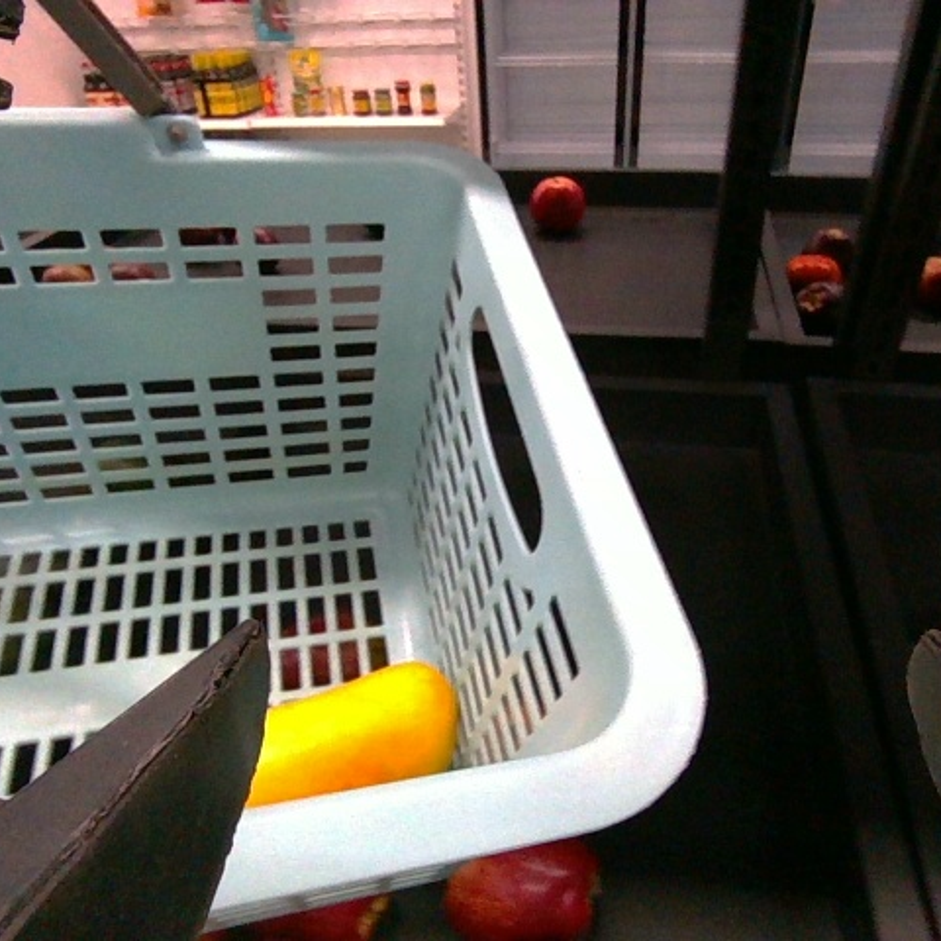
does the gripper need to shift left to line up with the mango at pixel column 347, row 730
Answer:
yep
does the gripper need to shift left to line up with the basket at pixel column 93, row 157
Answer:
yep
Along the direction of approach, how far does the mango at pixel column 347, row 730 lie ahead of the tips in inches? Leave out the unit.
Answer:
5.4
